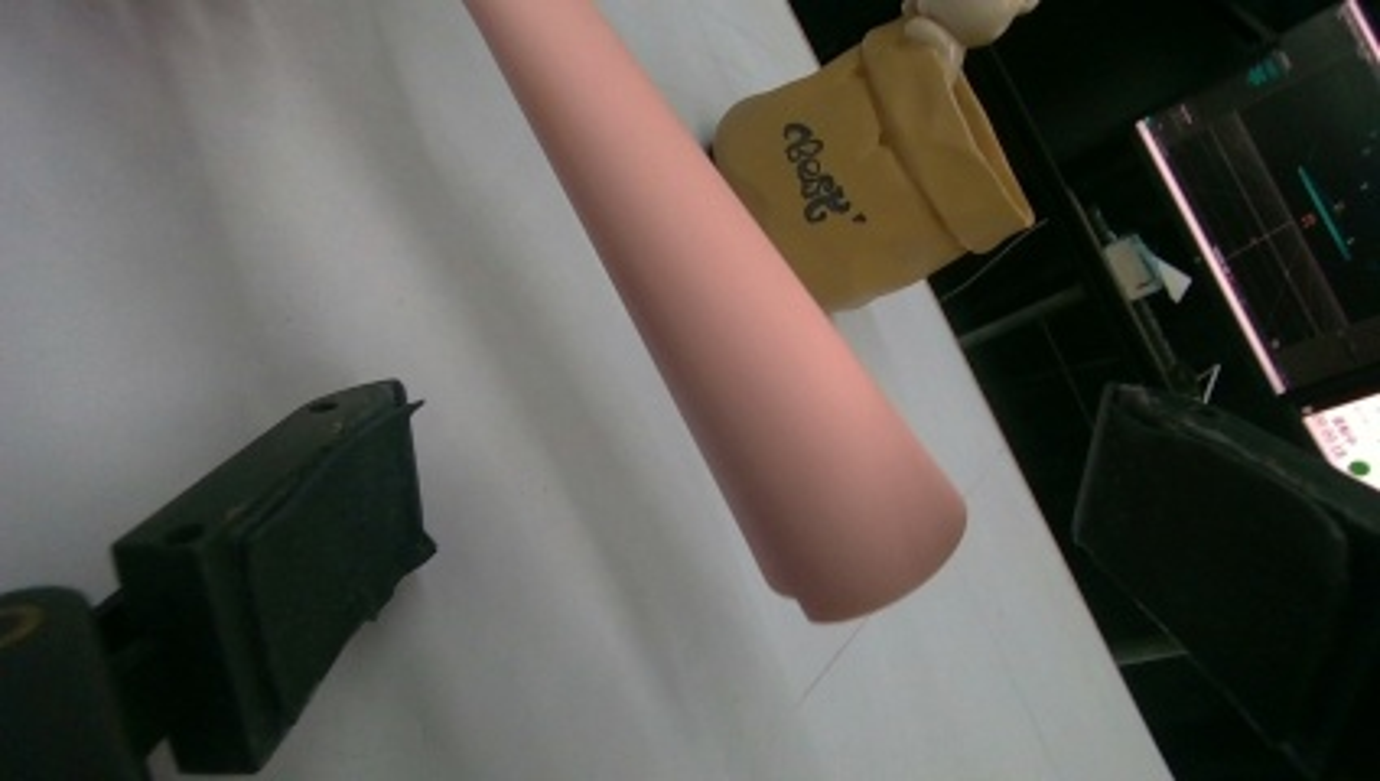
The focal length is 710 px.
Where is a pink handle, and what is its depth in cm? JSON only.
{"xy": [844, 502], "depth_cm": 9.2}
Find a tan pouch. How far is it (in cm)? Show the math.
Pixel: (860, 157)
Edges: (816, 73), (925, 276)
Size in the image = √((925 - 816)² + (276 - 73)²) = 230 px
True size ≈ 7.2 cm
Depth = focal length · true size / size in the image = 710 · 7.2 / 230 = 22.2 cm
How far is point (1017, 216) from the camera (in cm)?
20.8
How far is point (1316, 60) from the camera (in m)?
1.28
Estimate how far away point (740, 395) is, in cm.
9.6
